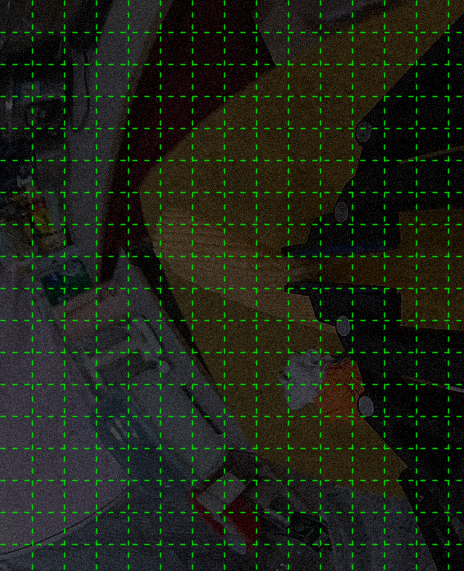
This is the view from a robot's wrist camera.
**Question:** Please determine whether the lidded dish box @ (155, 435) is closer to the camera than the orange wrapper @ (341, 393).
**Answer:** nope

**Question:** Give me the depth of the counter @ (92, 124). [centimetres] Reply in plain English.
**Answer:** 43.0 cm.

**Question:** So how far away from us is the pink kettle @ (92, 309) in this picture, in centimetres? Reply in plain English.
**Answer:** Estimated at 73.1 cm.

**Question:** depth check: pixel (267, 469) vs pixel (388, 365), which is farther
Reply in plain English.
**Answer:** Pixel (267, 469), by depth.

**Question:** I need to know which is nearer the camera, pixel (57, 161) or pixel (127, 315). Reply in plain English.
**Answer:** The closer one is pixel (57, 161).

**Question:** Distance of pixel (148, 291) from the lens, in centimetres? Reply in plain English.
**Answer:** Roughly 67.5 cm.

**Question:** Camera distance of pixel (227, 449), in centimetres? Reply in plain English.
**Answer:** Maybe 70.7 cm.

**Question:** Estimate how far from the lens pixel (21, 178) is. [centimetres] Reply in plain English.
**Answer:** Maybe 75.7 cm.

